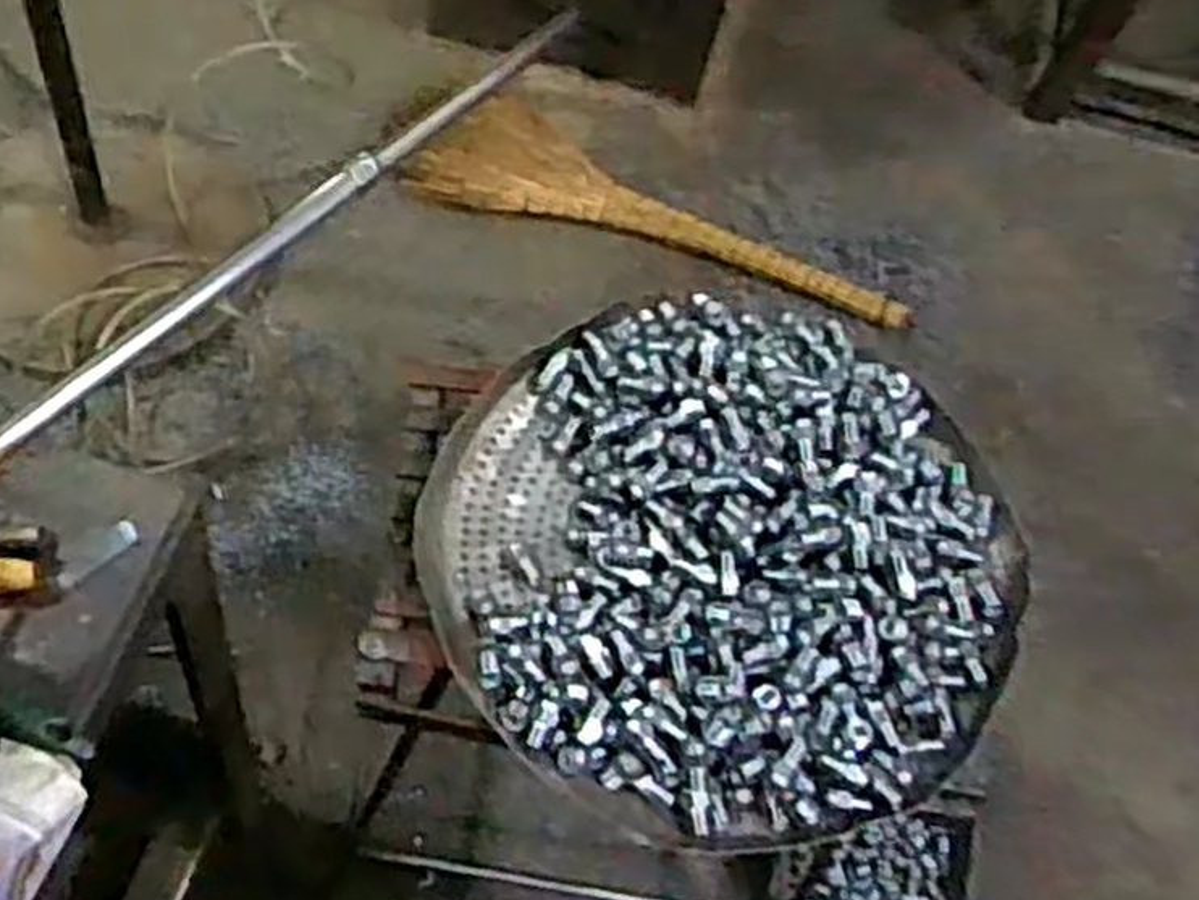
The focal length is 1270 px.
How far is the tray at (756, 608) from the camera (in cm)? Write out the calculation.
Edge pixels: (414, 574), (1029, 574)
Real size: about 40.5 cm
Size in pixels = 1029 - 414 = 615 px
Distance from the camera = focal length * real size / size in pixels = 1270 * 40.5 / 615 = 83.6 cm
